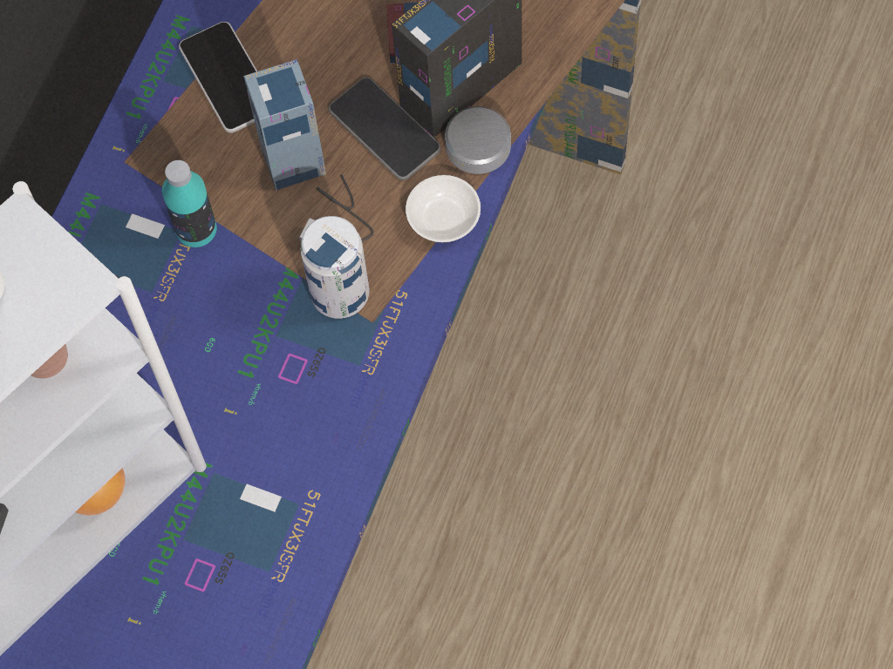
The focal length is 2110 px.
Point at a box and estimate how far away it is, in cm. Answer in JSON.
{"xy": [285, 124], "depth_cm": 258.0}
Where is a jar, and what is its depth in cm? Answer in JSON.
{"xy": [335, 266], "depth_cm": 251.1}
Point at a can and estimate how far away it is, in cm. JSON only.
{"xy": [478, 139], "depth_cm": 270.4}
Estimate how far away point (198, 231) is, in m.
2.66
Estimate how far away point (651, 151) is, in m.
3.78
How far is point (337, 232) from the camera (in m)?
2.53
